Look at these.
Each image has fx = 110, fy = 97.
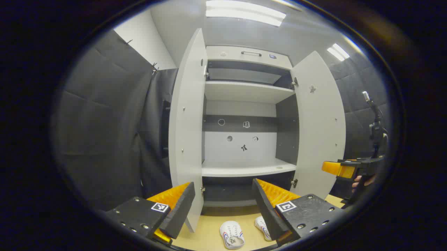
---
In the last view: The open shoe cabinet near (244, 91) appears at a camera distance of 58.4 cm.
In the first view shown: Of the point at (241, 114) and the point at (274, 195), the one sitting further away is the point at (241, 114).
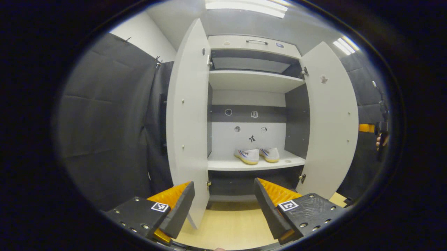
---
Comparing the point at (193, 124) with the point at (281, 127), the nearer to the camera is the point at (193, 124).
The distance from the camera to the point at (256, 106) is 71.0 cm.
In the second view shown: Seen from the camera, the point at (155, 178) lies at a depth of 88.9 cm.
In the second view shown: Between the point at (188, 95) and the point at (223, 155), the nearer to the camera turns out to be the point at (188, 95).
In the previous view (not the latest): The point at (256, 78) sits 67.8 cm from the camera.
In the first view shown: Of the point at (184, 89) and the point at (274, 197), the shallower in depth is the point at (274, 197).
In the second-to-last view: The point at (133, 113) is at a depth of 72.7 cm.
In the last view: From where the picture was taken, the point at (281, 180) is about 65.2 cm away.
